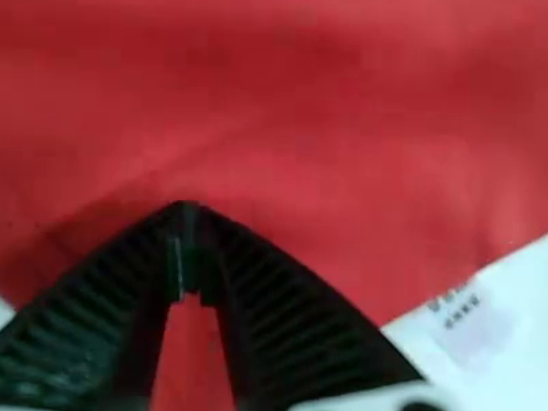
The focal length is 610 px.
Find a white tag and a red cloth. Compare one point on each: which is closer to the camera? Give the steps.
White tag: at (464, 319), depth ≈ 14.4 cm
Red cloth: at (41, 49), depth ≈ 12.3 cm
Depths: 12.3 < 14.4
Closer to the camera: red cloth
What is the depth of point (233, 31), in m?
0.124
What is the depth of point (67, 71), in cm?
12.5
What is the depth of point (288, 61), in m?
0.127
